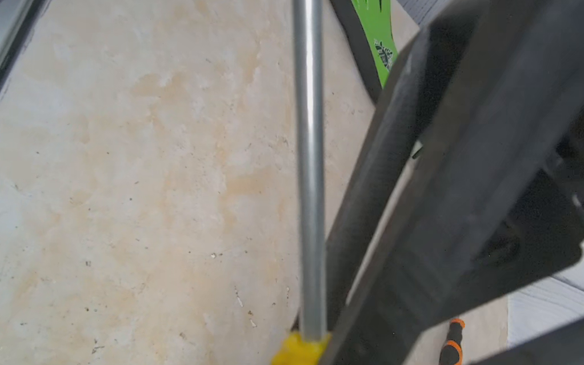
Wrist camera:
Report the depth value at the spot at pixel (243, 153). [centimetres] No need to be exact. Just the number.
35

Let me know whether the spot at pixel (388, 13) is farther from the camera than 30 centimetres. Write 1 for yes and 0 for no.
1

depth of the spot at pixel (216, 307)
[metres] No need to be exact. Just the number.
0.30

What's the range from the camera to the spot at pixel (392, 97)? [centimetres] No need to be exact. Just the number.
9

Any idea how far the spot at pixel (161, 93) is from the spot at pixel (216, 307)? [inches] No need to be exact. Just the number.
6

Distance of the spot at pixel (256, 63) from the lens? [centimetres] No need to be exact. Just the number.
39

